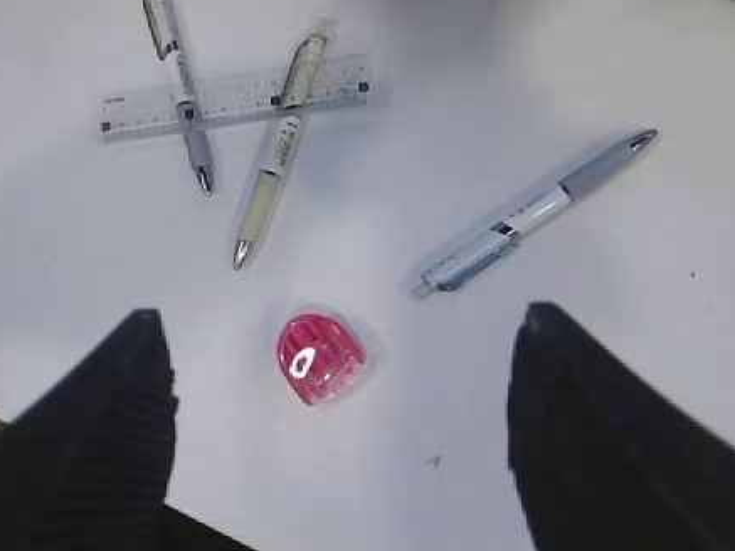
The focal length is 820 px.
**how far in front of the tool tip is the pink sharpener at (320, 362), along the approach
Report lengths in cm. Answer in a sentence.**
The gripper's remaining advance to be level with the pink sharpener at (320, 362) is 22.7 centimeters.

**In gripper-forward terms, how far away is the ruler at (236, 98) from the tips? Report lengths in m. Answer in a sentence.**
In the gripper's forward direction, the gap from the tips to the ruler at (236, 98) measures 0.339 meters.

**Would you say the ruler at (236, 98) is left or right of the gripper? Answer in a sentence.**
For alignment with the ruler at (236, 98), the direction of travel is left.

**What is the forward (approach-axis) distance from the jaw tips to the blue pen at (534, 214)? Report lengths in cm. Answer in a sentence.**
In the gripper's forward direction, the gap from the tips to the blue pen at (534, 214) measures 26.0 centimeters.

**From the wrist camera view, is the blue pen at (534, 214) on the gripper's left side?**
No.

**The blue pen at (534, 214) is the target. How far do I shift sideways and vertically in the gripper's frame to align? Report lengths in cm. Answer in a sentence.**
The alignment correction needed for the blue pen at (534, 214) in the end effector's frame is 10.4 centimeters to the right and 12.4 centimeters down.

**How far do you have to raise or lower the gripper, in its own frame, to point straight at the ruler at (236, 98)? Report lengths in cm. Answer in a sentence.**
In the tool frame, the vertical correction needed to align with the ruler at (236, 98) is 9.0 centimeters down.

